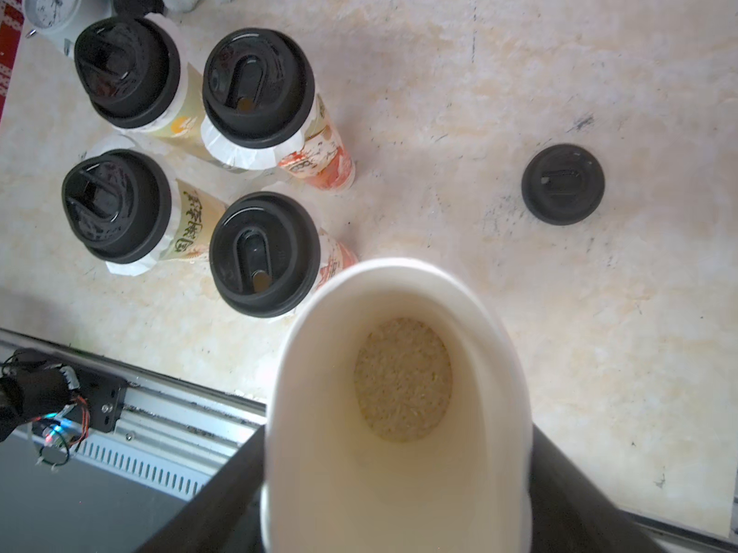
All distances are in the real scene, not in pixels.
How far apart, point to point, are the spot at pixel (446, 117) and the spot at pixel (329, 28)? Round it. roughly 21 centimetres
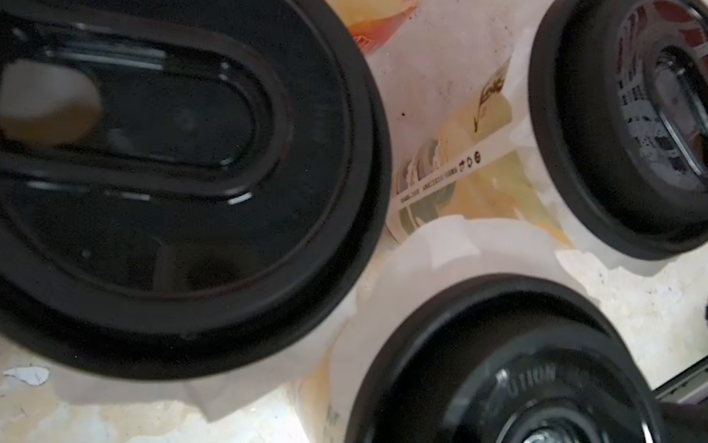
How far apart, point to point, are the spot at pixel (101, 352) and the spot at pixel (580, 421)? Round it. roughly 10 centimetres
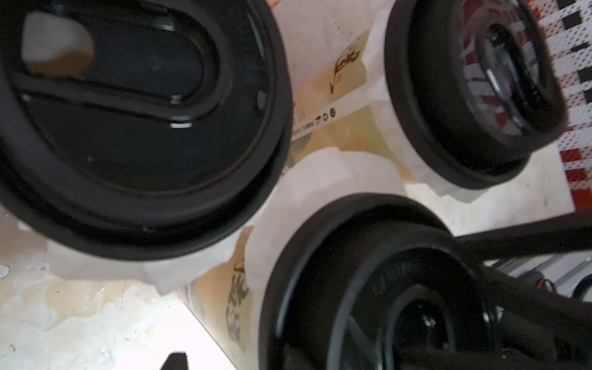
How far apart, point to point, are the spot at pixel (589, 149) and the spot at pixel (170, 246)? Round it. roughly 73 centimetres
